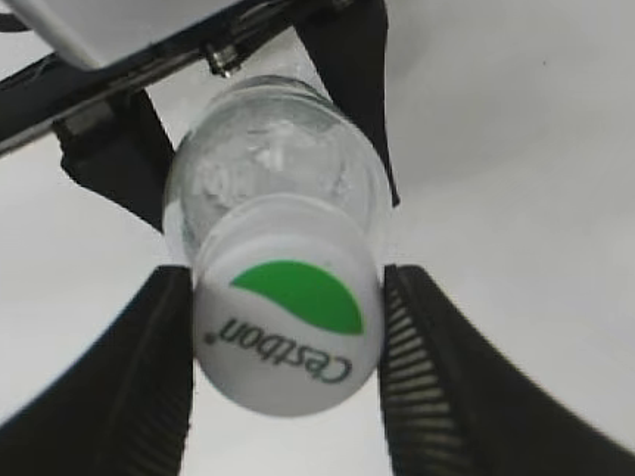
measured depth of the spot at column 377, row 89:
22.8 centimetres
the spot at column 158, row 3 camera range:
13.2 centimetres
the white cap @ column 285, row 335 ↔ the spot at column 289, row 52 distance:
19.4 centimetres
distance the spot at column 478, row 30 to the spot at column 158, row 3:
20.2 centimetres
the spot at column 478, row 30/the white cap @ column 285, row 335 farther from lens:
the spot at column 478, row 30
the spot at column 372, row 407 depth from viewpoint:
33.1 centimetres
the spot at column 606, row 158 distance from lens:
31.2 centimetres
